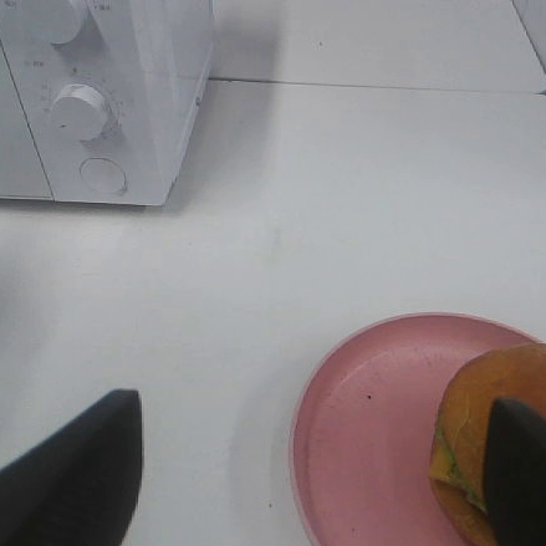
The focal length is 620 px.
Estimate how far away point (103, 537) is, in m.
0.10
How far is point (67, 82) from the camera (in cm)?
44.5
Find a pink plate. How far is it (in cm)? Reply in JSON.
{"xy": [377, 527], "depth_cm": 34.0}
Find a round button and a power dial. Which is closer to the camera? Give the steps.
Round button: pixel (103, 177), depth ≈ 50.4 cm
Power dial: pixel (54, 21), depth ≈ 40.0 cm
Comparison: 40.0 < 50.4
Closer to the camera: power dial
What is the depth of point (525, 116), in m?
0.66
